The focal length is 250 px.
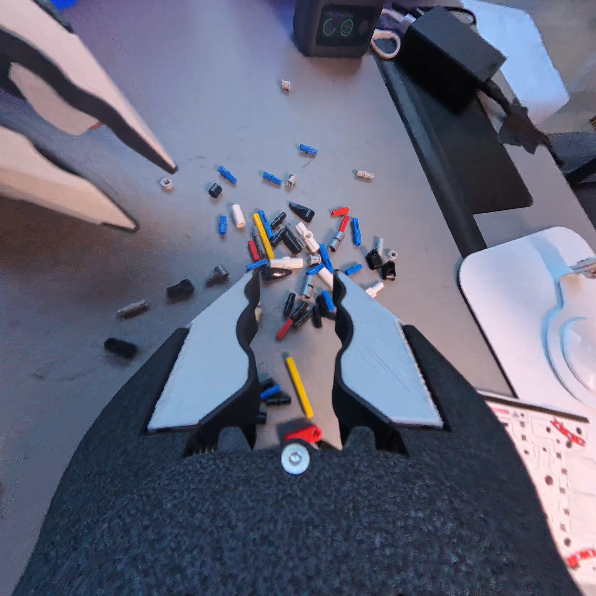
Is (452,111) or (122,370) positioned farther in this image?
(452,111)

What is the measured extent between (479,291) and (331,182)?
15.7 centimetres

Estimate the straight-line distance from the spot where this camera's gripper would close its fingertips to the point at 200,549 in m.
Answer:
0.126

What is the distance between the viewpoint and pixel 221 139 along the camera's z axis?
210mm

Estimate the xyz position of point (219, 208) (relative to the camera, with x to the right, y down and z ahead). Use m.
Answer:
(-0.060, -0.069, 0.192)

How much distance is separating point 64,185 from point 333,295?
0.135 meters

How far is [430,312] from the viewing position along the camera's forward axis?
0.201m

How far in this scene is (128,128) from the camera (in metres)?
0.131

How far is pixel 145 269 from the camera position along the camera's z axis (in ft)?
0.554

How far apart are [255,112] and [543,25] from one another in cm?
312.5

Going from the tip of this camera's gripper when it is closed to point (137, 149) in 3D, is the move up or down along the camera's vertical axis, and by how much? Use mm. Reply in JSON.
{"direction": "up", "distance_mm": 70}

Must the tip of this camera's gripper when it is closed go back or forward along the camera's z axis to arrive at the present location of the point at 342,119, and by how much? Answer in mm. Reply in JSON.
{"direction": "forward", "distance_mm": 90}

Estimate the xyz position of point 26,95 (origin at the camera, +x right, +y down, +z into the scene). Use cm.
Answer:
(-14.3, -10.7, 13.2)

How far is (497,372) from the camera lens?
0.197 metres

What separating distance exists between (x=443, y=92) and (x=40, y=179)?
1.216 ft

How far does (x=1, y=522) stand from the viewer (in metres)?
0.123

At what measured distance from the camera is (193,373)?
7.5cm

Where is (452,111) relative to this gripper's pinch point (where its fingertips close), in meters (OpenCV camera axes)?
(0.172, -0.193, 0.125)

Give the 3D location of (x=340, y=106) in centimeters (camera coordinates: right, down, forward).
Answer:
(4.2, -18.9, 24.7)

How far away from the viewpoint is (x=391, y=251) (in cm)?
20.6

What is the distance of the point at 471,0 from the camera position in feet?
2.742

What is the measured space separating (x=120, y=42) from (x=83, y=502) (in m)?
0.331

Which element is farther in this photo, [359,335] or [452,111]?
[452,111]

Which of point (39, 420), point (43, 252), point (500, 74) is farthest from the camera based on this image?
point (500, 74)

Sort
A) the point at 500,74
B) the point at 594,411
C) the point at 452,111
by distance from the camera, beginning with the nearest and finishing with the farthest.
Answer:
1. the point at 594,411
2. the point at 452,111
3. the point at 500,74

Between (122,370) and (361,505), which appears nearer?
(361,505)

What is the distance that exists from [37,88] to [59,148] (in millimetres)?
66
